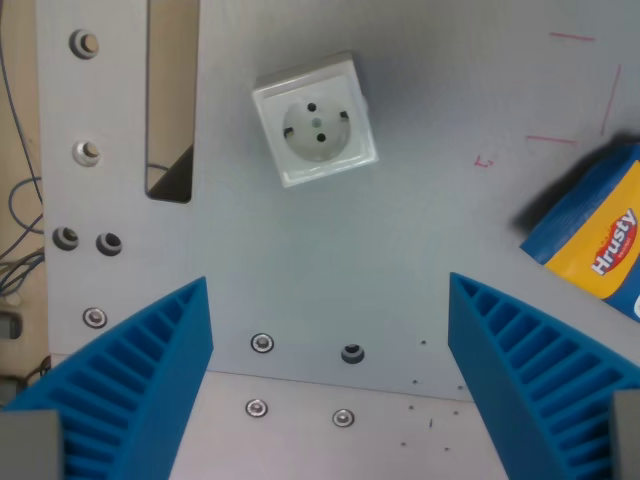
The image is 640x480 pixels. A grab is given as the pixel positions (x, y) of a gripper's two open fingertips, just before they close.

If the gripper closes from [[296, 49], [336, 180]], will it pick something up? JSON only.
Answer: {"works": true}

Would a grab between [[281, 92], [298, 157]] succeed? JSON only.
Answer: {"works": false, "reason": "too_narrow"}

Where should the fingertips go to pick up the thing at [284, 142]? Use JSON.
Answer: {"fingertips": [[253, 137], [380, 98]]}

